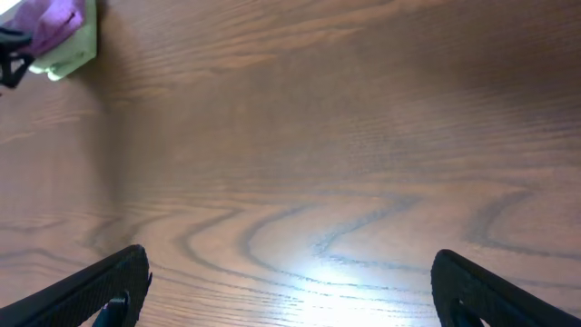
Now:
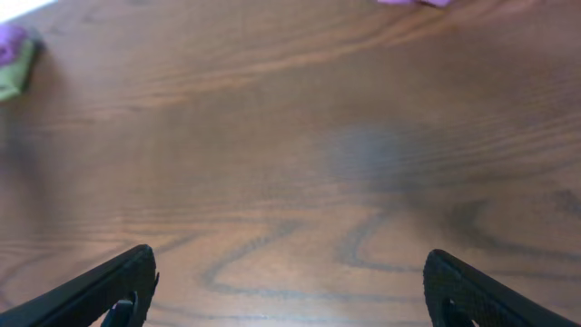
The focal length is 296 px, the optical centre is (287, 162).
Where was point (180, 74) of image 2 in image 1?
[261, 28]
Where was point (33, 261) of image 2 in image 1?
[149, 222]
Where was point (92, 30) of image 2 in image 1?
out of view
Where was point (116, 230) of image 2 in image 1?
[221, 197]
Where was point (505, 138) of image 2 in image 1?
out of view
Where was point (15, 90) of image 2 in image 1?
[92, 55]
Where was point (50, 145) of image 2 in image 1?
[138, 111]
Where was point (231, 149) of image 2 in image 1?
[334, 115]
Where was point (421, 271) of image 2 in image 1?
[573, 257]
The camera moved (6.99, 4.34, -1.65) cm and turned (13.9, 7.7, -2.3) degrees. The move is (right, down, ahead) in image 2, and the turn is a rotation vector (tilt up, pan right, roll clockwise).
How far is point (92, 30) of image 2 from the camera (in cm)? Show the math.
Same point in image 1: out of view, so can't triangulate
Depth ≈ 52.3 cm
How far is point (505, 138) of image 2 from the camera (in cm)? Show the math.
Same point in image 1: out of view, so can't triangulate
Depth ≈ 24.7 cm
